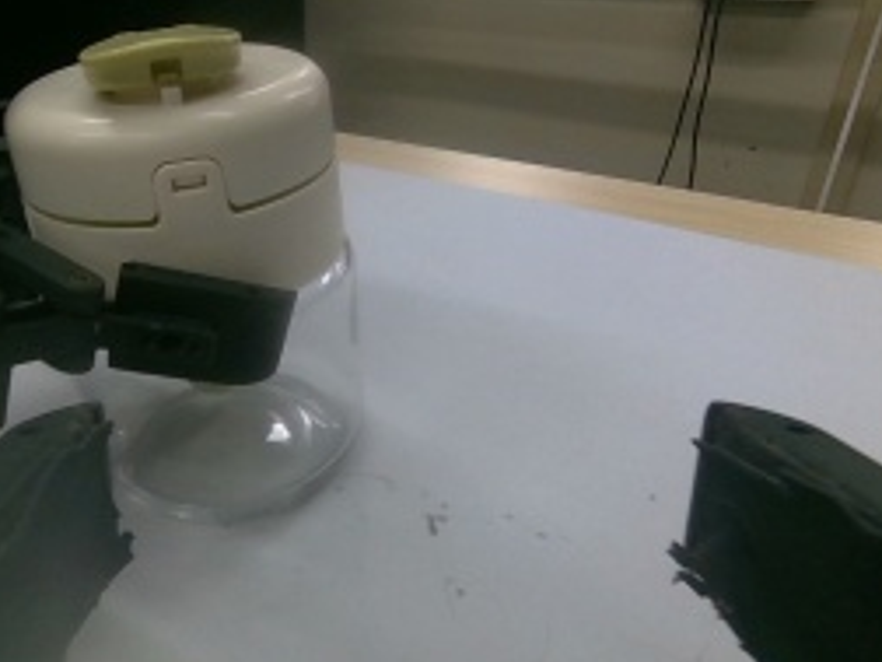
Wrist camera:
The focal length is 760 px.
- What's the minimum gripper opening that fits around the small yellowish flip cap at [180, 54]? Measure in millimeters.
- 12 mm.
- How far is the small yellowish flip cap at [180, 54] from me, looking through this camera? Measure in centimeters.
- 15.4 cm.
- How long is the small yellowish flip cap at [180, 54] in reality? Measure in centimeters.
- 3.1 cm.
